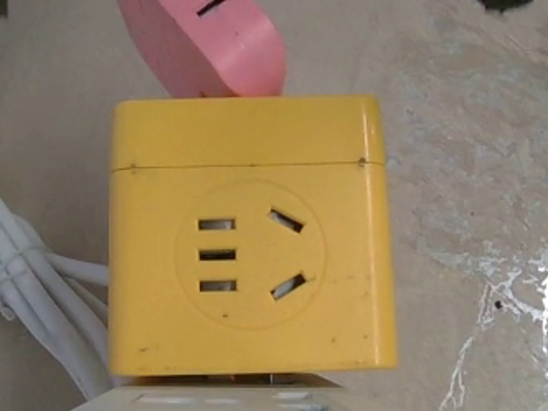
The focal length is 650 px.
(1) What distance is the point at 370,317 from the camera at?
Solution: 12.9 cm
(2) Need the closer of the point at 492,174 and the point at 472,395 to the camera.
Solution: the point at 472,395
(3) Check whether the distance from the camera to the point at 22,127 exceeds 65 cm. (yes/no)
Solution: no
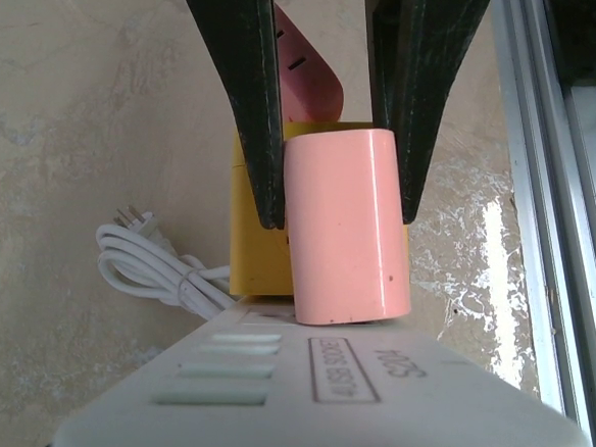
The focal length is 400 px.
(4) What distance is the point at 279,138 from the camera at?
Solution: 9.0 cm
(5) Need the closer of the point at 573,60 and the point at 185,44 to the camera.
Solution: the point at 573,60
(6) Check whether the distance from the camera to the point at 126,218 exceeds 20 cm. (yes/no)
Solution: yes
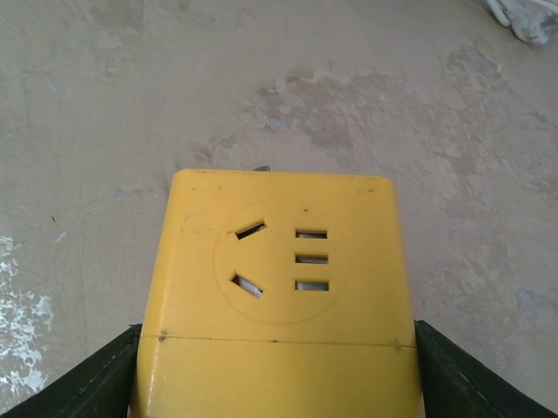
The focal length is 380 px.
(7) What distance is the point at 98,207 from the camera at?
Solution: 24.3 cm
(8) Need the closer of the point at 41,369 and the point at 106,89 to the camera.
Solution: the point at 41,369
(9) Check whether the distance from the camera to the point at 185,356 exceeds 4.1 cm. (yes/no)
Solution: yes
